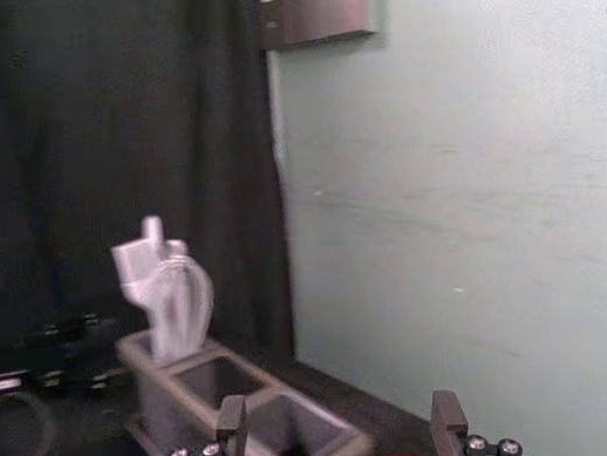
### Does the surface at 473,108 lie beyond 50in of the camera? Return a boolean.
false

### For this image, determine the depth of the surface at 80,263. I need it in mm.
About 887mm from the camera.

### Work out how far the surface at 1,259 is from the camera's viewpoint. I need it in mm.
Estimated at 799mm.

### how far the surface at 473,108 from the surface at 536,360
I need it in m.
Somewhere around 0.406m.

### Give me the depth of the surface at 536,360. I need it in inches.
I'd estimate 28.1in.

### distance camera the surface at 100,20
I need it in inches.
Roughly 32.0in.

